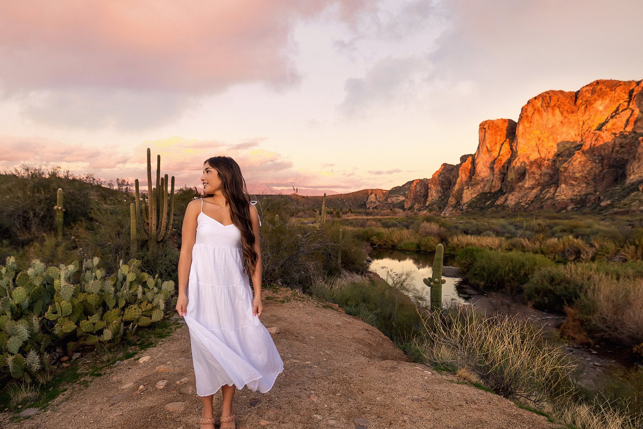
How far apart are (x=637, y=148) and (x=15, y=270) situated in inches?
2810

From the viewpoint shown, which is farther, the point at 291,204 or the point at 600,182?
the point at 600,182

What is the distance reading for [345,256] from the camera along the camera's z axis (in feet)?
50.8

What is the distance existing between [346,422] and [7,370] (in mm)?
3731

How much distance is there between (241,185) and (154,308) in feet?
10.8

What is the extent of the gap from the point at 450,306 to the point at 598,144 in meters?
71.6

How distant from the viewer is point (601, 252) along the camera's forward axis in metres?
16.5

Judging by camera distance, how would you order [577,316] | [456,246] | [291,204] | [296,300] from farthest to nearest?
1. [456,246]
2. [291,204]
3. [577,316]
4. [296,300]

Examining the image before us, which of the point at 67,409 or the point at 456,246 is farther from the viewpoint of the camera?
the point at 456,246

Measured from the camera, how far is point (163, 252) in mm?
9100

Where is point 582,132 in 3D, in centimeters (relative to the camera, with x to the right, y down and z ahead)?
(5085, -1572, 7709)

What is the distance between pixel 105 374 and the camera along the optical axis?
381cm

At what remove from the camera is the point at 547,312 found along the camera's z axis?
11252 millimetres

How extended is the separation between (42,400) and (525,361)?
5858 mm

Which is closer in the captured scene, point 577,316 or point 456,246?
point 577,316

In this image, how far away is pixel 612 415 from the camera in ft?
14.3

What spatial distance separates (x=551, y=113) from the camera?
8325 cm

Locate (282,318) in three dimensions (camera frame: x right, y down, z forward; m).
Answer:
(-0.72, 1.88, 6.33)

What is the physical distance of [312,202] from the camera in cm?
5650

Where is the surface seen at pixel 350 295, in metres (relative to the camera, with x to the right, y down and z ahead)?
(0.71, 2.09, 9.10)

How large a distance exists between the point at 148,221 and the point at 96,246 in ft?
4.85

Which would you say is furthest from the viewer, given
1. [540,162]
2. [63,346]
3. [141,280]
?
[540,162]

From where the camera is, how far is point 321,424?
2926 mm
